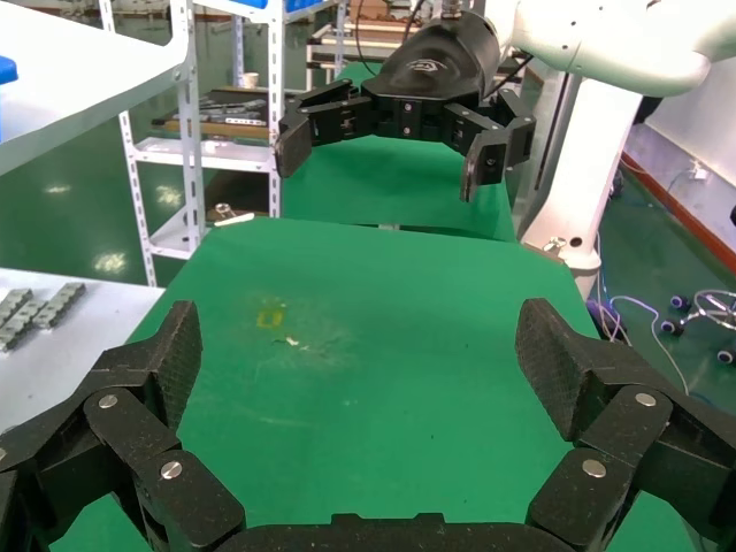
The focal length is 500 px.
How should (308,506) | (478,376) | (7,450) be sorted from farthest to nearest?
(478,376)
(308,506)
(7,450)

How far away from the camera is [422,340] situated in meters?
0.635

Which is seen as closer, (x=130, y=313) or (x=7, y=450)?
(x=7, y=450)

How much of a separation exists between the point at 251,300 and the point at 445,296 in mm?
272

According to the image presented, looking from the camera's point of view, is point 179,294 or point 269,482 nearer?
point 269,482

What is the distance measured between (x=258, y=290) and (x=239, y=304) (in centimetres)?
3.9

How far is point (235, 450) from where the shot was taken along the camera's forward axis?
468mm

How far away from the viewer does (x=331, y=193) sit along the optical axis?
2414 mm

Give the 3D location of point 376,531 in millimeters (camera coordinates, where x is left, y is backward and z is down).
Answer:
(-1, -72, 37)

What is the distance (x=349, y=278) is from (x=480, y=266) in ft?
0.702

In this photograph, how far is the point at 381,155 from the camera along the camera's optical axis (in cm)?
234.9

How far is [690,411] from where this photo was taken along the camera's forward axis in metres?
0.107

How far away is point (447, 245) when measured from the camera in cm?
83.6

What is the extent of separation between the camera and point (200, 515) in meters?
0.076

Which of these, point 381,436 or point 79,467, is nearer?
point 79,467

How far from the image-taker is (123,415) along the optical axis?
9.8 centimetres

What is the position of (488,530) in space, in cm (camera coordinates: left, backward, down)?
(-1.7, -7.3, 3.7)

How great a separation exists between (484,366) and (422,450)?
0.153 metres

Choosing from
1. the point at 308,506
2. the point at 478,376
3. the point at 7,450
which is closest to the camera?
the point at 7,450

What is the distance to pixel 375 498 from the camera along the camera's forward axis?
44.8 centimetres

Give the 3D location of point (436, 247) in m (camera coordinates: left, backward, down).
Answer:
(-0.109, -0.827, -0.045)

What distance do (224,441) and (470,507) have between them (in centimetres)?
23.6

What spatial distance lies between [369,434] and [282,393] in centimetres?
10.3
